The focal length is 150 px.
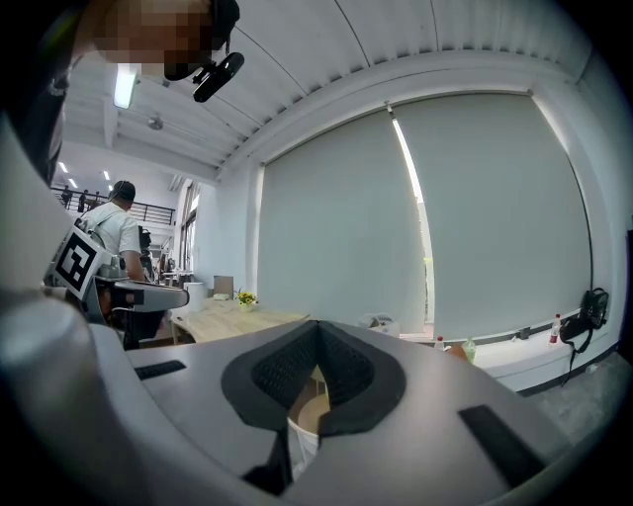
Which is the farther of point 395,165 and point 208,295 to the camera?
point 208,295

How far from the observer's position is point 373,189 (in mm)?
1140

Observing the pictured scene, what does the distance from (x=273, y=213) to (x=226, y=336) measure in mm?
1385

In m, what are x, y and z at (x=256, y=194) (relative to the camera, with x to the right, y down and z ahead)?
(-0.834, -0.729, 1.828)

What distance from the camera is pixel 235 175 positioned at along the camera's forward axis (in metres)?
1.993

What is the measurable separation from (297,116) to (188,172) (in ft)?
6.786

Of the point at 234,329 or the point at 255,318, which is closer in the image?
the point at 234,329

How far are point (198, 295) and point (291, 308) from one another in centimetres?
90.8

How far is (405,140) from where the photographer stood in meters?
0.985

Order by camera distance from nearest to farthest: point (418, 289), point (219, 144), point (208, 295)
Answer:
point (418, 289) < point (219, 144) < point (208, 295)

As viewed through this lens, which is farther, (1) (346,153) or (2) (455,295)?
(1) (346,153)

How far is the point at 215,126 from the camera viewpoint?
4.631ft

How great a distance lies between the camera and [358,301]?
1.162m

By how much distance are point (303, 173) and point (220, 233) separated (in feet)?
5.242

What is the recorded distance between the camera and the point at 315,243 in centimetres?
139.8

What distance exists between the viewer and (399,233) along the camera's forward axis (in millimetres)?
1035

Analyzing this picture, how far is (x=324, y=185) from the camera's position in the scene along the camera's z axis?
1.375m

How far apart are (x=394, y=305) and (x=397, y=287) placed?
147mm

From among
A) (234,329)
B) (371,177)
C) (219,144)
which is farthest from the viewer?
(219,144)

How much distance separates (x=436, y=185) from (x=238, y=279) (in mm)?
2187

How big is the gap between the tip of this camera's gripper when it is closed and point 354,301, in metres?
1.174

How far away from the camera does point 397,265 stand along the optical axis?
1.032 meters

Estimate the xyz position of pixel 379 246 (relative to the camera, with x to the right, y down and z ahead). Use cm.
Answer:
(45.7, -2.0, 110.4)

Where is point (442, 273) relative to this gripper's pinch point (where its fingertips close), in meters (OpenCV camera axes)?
(0.832, 0.109, 0.728)

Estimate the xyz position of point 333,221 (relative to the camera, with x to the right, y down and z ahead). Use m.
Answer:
(0.124, -0.243, 1.310)

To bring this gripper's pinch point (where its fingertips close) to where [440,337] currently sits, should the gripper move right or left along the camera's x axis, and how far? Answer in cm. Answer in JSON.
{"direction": "right", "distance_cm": 72.8}

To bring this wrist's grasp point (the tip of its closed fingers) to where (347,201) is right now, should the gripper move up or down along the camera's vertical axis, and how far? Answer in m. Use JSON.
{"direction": "up", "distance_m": 0.471}
